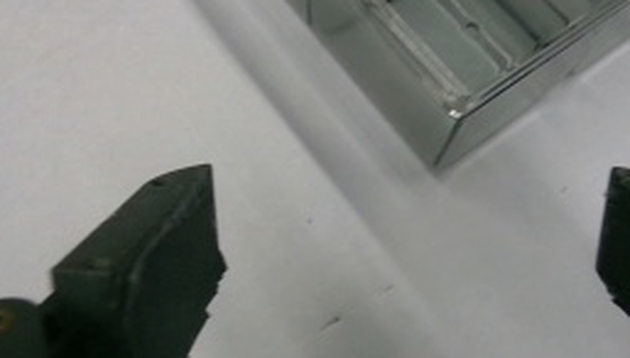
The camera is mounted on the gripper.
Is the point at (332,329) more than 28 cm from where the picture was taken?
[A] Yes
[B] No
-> [B] No
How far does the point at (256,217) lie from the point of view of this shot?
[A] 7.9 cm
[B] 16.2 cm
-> [B] 16.2 cm
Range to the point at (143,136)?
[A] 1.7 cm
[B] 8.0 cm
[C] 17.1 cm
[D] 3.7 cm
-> [C] 17.1 cm
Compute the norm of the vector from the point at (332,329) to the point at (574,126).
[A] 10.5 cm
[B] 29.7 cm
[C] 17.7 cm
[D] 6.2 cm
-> [A] 10.5 cm
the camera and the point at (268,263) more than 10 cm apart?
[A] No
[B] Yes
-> [B] Yes
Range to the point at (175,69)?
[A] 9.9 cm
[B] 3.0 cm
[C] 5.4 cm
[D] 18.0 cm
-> [D] 18.0 cm
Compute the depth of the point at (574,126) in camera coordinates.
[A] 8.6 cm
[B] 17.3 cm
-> [B] 17.3 cm
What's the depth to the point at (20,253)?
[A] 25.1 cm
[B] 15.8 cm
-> [B] 15.8 cm
